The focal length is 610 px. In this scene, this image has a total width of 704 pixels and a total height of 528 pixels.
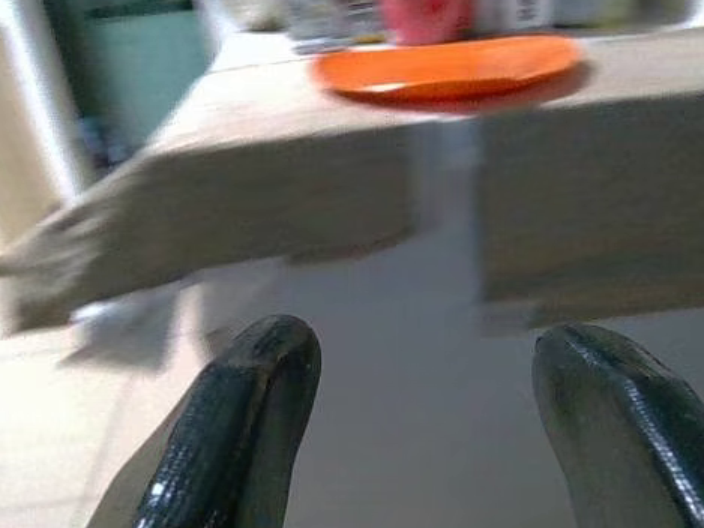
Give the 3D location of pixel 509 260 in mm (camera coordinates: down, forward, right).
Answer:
(-2, 479, 125)

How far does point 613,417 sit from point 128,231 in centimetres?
41.2

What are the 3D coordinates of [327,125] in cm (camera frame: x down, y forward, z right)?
(-9.5, 42.8, -1.6)

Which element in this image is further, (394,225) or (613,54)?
(613,54)

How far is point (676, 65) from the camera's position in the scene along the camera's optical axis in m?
0.499

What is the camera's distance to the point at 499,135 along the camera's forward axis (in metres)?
0.432

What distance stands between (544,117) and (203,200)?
0.246 meters

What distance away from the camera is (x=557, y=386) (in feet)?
0.304

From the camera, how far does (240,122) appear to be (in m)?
0.463

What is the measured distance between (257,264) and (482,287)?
18.0cm

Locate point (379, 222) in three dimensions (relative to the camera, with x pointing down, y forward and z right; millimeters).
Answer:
(-30, 451, 20)

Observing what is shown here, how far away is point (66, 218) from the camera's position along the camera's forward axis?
443 millimetres

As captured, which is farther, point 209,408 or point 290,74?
point 290,74

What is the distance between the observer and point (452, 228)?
46.5 centimetres

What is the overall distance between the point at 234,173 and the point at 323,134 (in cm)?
6.7

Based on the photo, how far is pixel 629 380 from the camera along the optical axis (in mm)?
72

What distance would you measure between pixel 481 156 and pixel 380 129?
0.076 meters

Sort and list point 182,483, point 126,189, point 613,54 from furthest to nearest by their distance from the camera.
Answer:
point 613,54 → point 126,189 → point 182,483

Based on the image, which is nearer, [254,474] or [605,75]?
[254,474]

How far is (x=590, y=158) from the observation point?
0.441m

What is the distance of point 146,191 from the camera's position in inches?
16.85

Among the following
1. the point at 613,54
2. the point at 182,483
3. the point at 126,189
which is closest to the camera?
the point at 182,483

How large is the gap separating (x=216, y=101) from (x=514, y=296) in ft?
1.012
